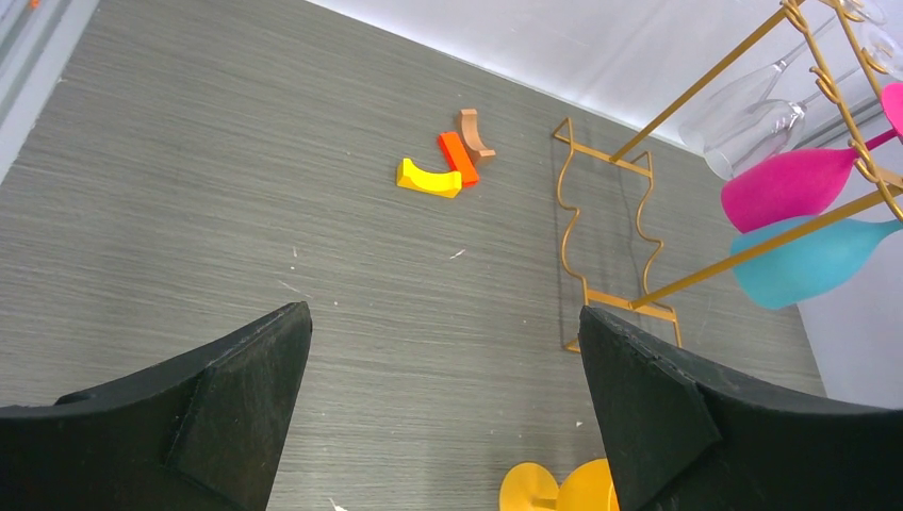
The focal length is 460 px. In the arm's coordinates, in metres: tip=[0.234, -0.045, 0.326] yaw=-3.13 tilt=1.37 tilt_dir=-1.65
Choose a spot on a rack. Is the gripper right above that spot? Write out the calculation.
Rack: pixel (882, 178)
Going straight down, the gripper lands at: (300, 426)
Error right in the picture ~ 0.345 m
Error up in the picture ~ 0.152 m
Picture right, in the arm's axes = (cos(yaw), sin(yaw)) = (cos(-3.13), sin(-3.13)) = (-1.000, -0.012)
Picture up, in the arm's axes = (-sin(yaw), cos(yaw)) = (0.012, -1.000)
Move = error right * picture right + error up * picture up = 0.345 * (-1.000, -0.012) + 0.152 * (0.012, -1.000) = (-0.343, -0.156) m
Goal = tip + move = (0.234, -0.045) + (-0.343, -0.156) = (-0.109, -0.201) m
Length of the move = sqrt((-0.343)**2 + (-0.156)**2) = 0.377 m
Lined up (within 0.02 m)? 0.377 >= 0.02, so no
